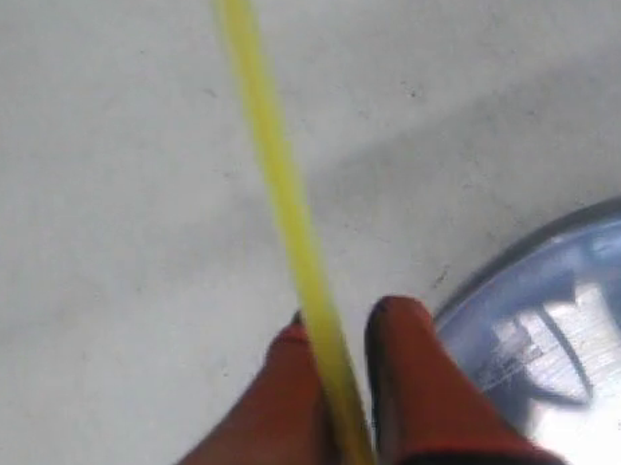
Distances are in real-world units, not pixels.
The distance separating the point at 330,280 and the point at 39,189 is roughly 15.0 centimeters.
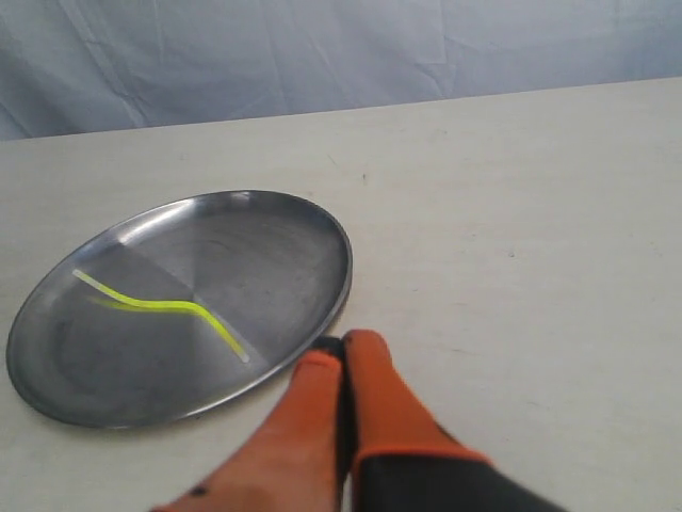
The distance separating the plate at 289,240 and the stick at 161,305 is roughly 11.8 centimeters.
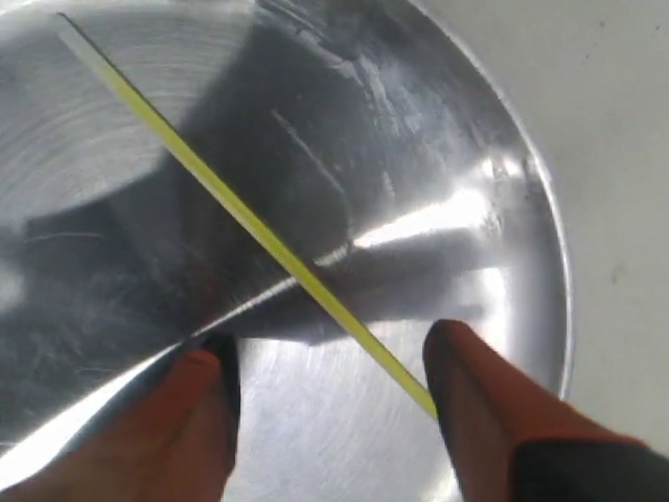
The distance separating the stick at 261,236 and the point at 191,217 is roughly 2.4 centimeters.
